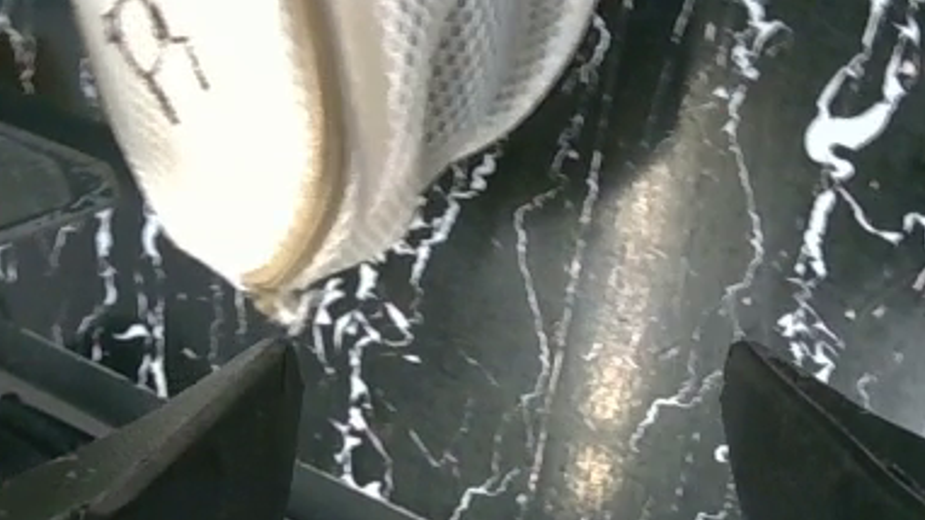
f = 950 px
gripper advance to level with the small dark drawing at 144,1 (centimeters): 13.8
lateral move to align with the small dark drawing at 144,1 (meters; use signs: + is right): -0.100
